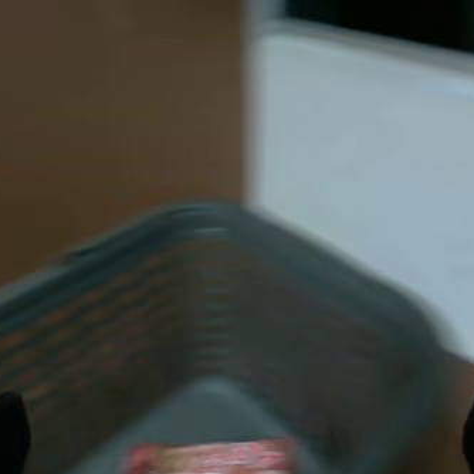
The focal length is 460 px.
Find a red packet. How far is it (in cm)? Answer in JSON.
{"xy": [241, 461], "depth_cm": 49.3}
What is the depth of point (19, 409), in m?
0.096
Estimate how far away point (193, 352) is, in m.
0.564
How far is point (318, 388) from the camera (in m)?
0.447
